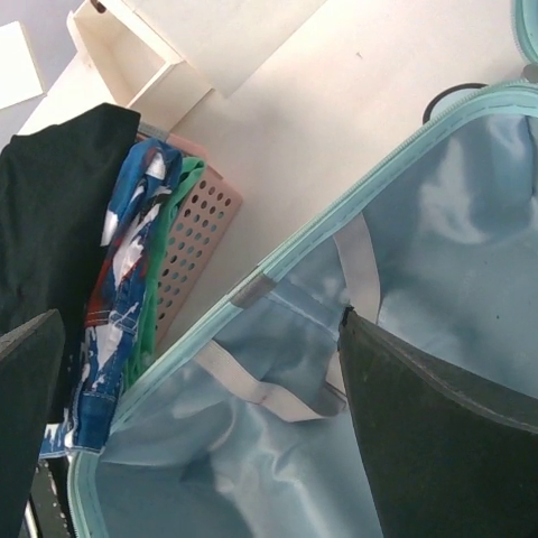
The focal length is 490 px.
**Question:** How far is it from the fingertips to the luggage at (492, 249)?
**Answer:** roughly 28.3 cm

